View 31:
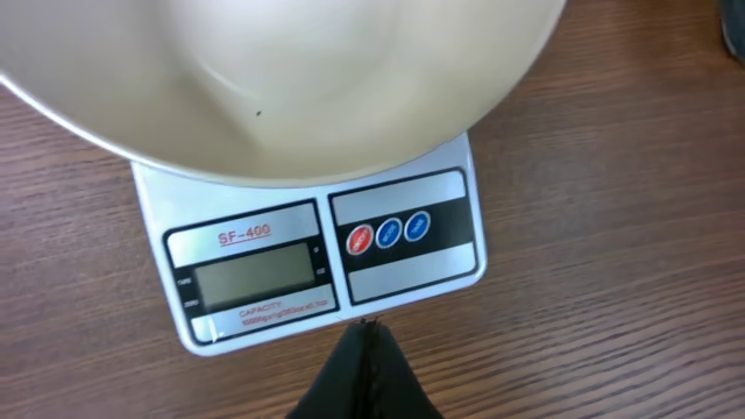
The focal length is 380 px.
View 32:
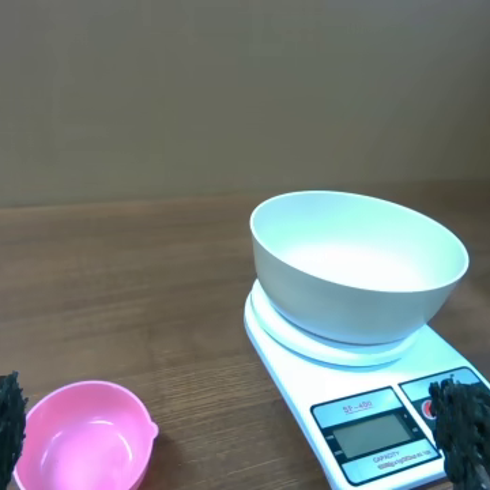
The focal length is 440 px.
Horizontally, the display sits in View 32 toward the right.
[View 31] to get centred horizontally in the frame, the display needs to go right.
